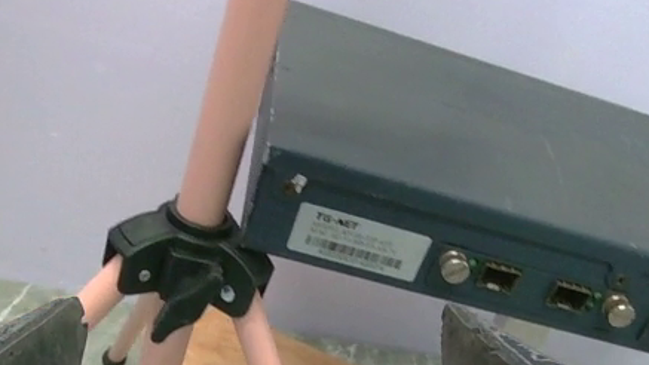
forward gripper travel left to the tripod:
6.1 cm.
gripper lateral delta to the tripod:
Left: 3.5 cm.
